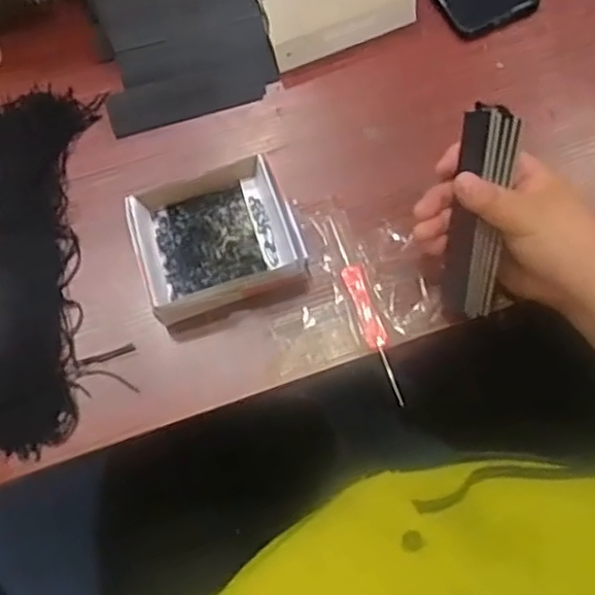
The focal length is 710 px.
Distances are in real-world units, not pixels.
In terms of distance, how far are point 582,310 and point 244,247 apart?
0.239 m

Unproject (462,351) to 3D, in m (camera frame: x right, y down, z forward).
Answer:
(0.128, 0.041, 0.550)

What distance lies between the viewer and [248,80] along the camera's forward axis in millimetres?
580

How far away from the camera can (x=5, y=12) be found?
0.659 m

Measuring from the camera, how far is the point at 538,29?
0.571 meters

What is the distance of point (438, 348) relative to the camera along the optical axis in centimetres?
56.5

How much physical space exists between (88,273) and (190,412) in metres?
0.139

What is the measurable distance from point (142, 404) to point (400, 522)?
8.05 inches

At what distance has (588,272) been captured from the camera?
1.414ft

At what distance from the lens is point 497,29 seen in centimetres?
58.0

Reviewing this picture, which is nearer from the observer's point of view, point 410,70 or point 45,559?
point 45,559

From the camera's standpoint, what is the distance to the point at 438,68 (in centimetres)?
58.2

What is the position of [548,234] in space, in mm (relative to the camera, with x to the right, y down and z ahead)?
(155, -39, 432)

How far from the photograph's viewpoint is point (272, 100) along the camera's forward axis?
1.921 feet

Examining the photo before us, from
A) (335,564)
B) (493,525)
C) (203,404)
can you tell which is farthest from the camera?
(203,404)

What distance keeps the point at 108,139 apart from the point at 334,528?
0.362m

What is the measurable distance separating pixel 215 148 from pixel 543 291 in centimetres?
28.2

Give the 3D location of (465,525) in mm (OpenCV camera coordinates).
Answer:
(79, 106, 340)

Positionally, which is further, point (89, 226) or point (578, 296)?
point (89, 226)

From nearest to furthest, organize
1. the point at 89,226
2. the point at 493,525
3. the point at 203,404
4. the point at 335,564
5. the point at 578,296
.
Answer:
the point at 493,525, the point at 335,564, the point at 578,296, the point at 203,404, the point at 89,226

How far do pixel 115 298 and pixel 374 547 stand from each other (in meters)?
0.269

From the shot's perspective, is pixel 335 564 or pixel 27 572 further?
pixel 27 572

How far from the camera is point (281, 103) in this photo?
58.3cm
